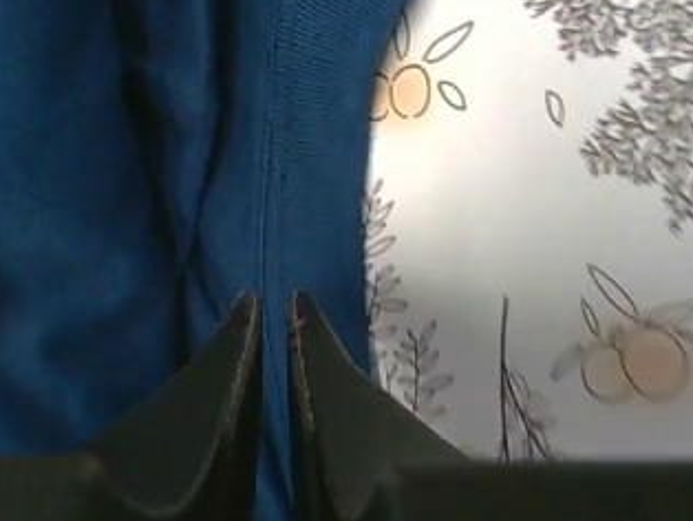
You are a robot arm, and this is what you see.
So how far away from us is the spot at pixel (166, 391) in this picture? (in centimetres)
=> 10.0 cm.
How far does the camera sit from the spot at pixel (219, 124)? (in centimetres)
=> 17.4 cm.
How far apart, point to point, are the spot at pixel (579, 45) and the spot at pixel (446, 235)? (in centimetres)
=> 3.9 cm.
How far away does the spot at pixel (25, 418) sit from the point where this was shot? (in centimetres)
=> 16.5 cm.
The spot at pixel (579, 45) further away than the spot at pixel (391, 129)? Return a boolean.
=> False
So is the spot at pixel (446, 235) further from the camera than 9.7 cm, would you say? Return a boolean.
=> True
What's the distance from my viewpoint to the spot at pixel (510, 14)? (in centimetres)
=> 14.1 cm.
